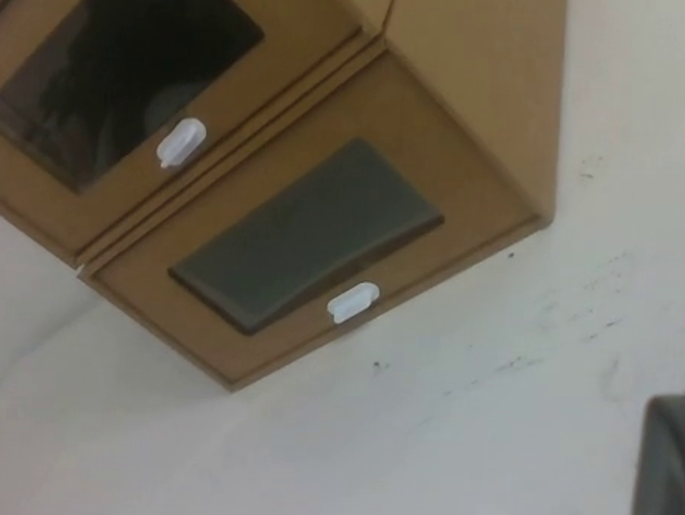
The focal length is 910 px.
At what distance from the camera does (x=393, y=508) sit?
0.449 meters

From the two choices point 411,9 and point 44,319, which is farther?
point 44,319

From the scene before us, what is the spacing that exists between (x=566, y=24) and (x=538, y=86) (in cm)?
13.1

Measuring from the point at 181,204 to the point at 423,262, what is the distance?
15.2 centimetres

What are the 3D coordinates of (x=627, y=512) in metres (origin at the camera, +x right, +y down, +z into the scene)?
(0.107, 0.096, 0.341)

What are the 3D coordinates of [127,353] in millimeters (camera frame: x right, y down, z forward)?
(-230, 102, 973)

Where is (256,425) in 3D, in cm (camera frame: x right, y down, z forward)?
(-5.9, 11.6, 62.4)

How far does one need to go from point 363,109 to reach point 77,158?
0.187 metres

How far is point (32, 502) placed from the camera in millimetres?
873

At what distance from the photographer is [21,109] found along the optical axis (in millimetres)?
534

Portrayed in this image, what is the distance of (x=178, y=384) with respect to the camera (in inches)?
31.29

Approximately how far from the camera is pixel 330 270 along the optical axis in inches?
22.69

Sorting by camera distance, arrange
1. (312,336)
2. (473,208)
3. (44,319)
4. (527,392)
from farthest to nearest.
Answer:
1. (44,319)
2. (312,336)
3. (473,208)
4. (527,392)

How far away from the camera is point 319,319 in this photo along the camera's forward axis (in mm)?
613

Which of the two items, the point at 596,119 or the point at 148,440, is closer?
the point at 596,119

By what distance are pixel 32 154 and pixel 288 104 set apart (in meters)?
0.176

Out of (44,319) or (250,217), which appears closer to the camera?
(250,217)

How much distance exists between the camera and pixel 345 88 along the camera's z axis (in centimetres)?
47.1

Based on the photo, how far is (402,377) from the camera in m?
0.524

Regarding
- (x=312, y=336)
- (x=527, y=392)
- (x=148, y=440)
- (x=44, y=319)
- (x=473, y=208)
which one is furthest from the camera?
(x=44, y=319)

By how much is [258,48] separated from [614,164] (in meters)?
0.206

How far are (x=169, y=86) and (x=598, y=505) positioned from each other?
0.309 meters

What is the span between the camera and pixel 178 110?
1.676ft
